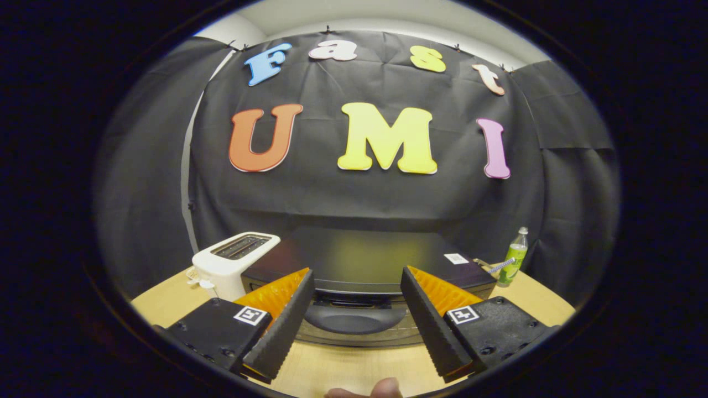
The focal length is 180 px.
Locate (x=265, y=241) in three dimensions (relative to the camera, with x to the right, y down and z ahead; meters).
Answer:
(-0.211, 0.102, 0.352)

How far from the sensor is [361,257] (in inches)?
10.01

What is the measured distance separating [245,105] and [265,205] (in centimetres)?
51.5

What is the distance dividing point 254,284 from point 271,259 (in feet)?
0.195

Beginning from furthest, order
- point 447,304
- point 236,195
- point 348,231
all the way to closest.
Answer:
point 236,195, point 348,231, point 447,304

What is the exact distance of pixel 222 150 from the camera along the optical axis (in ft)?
1.715

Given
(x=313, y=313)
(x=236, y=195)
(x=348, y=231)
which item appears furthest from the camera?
(x=236, y=195)

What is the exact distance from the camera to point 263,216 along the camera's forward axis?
0.545m

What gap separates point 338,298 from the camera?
0.157m

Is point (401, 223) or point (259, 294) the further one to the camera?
point (401, 223)

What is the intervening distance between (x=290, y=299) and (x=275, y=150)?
58.8 centimetres

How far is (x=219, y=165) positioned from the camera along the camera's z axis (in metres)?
0.525

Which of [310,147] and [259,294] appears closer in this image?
[259,294]

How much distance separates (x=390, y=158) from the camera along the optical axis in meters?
0.565

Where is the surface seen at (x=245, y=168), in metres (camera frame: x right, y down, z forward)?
(-0.409, -0.139, 0.538)

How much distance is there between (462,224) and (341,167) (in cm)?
48.8

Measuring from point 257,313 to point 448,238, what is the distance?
0.635 meters

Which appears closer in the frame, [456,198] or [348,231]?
[348,231]

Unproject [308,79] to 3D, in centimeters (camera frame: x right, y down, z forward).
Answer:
(-20.8, -58.3, 54.0)

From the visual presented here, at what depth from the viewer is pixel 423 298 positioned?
0.291ft

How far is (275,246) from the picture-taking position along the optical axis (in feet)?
0.869

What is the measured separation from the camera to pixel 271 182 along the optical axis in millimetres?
547

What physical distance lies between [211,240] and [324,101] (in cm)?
79.8
